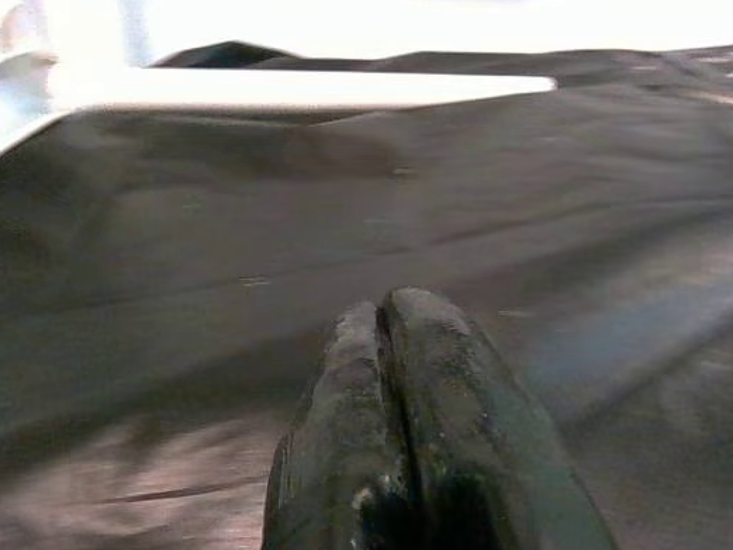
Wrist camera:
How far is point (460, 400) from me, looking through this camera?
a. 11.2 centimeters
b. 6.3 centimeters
b.
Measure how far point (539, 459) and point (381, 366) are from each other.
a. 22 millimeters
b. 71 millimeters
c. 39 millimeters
a.
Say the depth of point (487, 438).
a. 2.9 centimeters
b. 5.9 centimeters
b.
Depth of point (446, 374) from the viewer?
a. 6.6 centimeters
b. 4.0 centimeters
a.
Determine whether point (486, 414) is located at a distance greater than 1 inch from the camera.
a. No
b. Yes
b.
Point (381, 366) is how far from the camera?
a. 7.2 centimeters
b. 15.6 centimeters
a.
